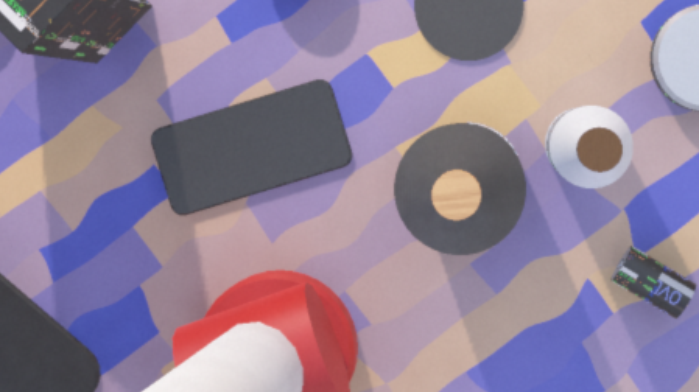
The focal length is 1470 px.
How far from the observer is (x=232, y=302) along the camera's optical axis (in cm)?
119.5

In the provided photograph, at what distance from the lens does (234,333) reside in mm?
1049

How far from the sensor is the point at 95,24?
3.713 feet

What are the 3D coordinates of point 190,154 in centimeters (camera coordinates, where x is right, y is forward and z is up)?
(-13.0, 122.0, 3.4)

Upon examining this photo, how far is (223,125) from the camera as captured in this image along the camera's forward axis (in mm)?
1216

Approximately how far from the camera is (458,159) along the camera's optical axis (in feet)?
3.053

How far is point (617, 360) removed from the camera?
1.201 m

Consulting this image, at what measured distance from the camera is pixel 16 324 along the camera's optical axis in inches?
48.84

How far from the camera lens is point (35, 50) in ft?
3.485

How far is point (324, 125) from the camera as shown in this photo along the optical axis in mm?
1207
